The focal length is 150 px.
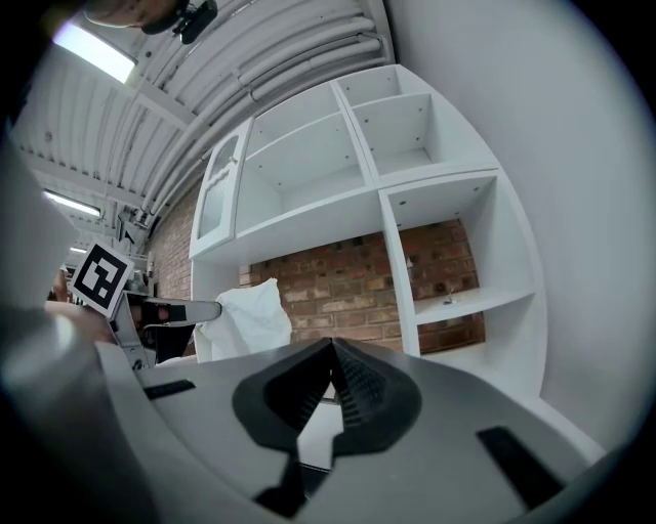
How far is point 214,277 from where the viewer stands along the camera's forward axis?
1.853 feet

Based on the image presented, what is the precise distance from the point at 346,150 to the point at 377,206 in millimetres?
326

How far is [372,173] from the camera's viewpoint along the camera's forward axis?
292 millimetres

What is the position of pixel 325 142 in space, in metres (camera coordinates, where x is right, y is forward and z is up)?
(-0.019, 0.458, 0.417)

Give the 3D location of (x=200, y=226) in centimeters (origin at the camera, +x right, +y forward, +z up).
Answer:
(-51.0, 49.2, 14.2)

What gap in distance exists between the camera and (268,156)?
470 millimetres

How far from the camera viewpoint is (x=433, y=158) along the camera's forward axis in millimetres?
442

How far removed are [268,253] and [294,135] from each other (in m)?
0.43

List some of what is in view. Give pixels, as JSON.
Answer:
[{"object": "tissue", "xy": [246, 317]}]

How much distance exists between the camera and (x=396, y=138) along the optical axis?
44.9 centimetres

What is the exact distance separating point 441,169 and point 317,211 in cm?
27.7

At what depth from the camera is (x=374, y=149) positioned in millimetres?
501

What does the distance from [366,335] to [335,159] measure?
673 millimetres

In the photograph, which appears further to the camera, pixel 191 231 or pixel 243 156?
pixel 191 231

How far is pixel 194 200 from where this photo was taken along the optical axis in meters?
1.26

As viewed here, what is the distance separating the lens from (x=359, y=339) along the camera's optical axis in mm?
529

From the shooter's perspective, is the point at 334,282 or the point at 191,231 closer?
the point at 334,282

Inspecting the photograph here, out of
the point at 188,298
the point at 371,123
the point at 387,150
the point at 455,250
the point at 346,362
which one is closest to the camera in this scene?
the point at 346,362
